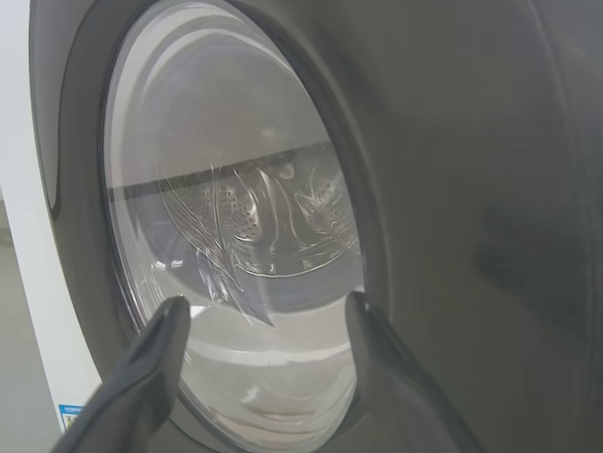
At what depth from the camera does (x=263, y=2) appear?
13.6 cm

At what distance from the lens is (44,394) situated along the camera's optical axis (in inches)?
26.71

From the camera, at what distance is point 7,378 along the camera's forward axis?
70.9 centimetres

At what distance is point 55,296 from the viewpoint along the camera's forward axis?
45.1 cm

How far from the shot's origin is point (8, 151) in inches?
15.11

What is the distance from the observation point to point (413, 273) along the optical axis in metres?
0.122

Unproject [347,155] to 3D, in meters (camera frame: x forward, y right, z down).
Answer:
(0.129, 0.015, -0.023)

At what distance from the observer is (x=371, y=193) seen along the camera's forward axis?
0.413 feet

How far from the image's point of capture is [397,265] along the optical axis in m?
0.126

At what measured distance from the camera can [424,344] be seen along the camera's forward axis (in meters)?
0.124
